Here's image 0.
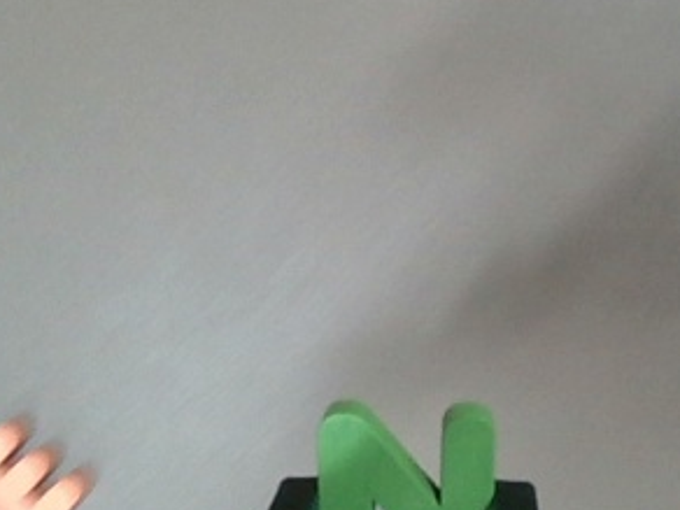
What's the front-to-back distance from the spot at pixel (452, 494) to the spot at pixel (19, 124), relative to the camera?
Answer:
4.8 in.
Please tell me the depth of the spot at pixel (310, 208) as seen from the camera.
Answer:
10.4 in.
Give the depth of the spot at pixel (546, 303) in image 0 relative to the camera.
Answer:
10.1 in.
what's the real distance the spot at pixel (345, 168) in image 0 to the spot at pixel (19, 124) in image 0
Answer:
3.8 in.
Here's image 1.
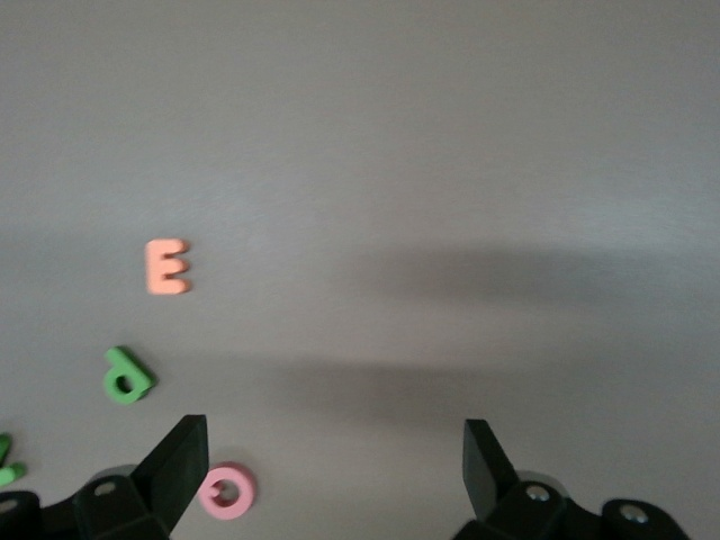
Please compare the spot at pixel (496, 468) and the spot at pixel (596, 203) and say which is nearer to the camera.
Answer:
The spot at pixel (496, 468).
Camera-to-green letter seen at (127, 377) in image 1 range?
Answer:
10.4 in.
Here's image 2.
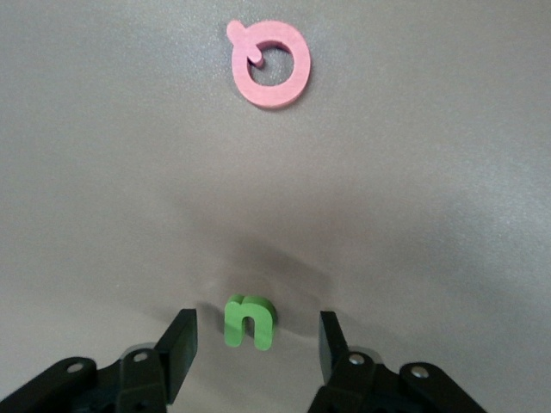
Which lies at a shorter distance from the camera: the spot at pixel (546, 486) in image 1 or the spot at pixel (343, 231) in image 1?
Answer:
The spot at pixel (546, 486) in image 1.
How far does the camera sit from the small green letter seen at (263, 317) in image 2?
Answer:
6.1 in.
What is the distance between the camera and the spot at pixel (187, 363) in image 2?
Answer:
5.7 in.
